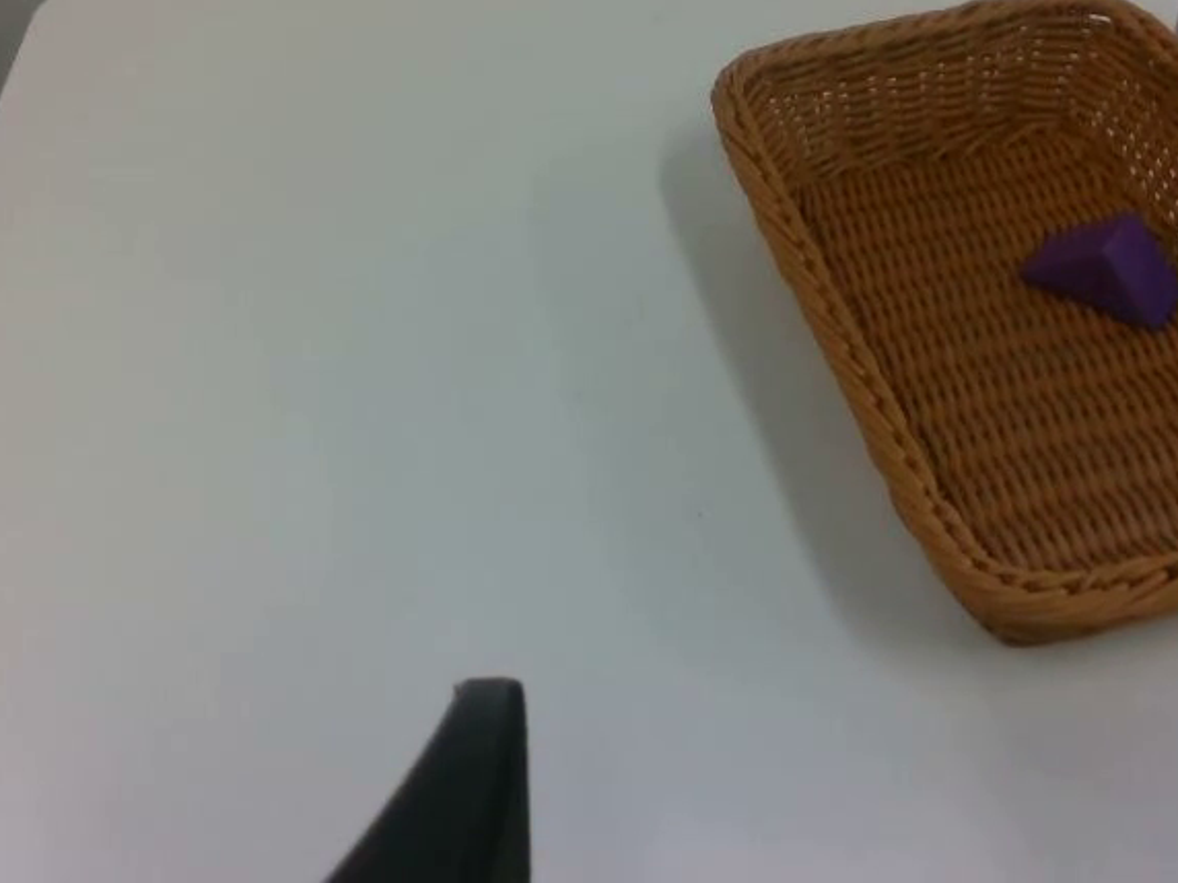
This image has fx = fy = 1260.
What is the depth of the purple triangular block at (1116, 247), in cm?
49.1
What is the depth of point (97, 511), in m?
0.488
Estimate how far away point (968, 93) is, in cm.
58.3
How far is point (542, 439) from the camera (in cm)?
49.9
